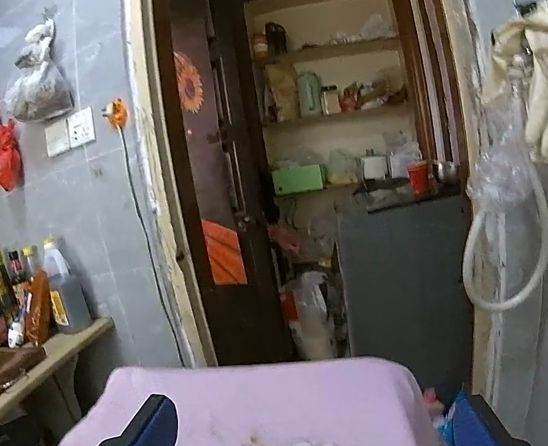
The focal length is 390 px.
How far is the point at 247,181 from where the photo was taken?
166.9 cm

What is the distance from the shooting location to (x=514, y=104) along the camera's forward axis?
0.514 m

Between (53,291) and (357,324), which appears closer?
(53,291)

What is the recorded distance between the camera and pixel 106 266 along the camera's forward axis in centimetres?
93.6

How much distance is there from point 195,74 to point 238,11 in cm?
43.8

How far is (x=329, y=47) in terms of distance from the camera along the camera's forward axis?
192.3cm

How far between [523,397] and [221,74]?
1.595 m

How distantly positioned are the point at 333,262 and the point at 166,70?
125.0 centimetres

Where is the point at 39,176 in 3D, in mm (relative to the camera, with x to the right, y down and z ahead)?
(-656, -159, 941)

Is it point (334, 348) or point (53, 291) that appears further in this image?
point (334, 348)

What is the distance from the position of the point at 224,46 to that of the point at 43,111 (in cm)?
97.1

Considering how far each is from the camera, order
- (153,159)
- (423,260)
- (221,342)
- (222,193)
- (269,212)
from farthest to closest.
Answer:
(269,212) > (222,193) > (423,260) > (221,342) > (153,159)

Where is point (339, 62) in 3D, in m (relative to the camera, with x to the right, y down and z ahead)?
(0.336, -0.898, 1.999)

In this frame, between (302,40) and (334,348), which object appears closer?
(334,348)

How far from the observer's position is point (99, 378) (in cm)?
101.5

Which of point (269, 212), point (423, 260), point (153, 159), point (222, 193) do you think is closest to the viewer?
point (153, 159)

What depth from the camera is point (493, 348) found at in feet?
2.431

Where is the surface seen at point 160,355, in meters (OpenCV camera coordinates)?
(-0.307, 0.337, 0.948)

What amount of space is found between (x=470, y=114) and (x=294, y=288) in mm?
1250

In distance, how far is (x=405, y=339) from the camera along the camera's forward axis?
3.793 ft

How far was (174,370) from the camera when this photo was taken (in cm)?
60.0

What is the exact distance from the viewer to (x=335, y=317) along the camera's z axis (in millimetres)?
1779

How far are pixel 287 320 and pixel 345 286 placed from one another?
655 mm
